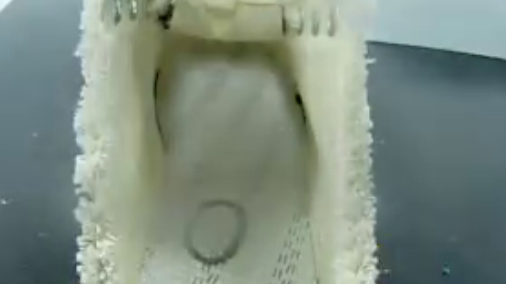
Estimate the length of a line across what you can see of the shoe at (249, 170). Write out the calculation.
Actual size ~ 7.8 cm
Edge pixels: (75, 179), (369, 165)
Size in pixels = sqrt((369 - 75)**2 + (179 - 165)**2) = 294 px
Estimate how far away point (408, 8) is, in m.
0.335
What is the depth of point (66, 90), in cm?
23.6
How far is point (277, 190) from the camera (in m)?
0.164
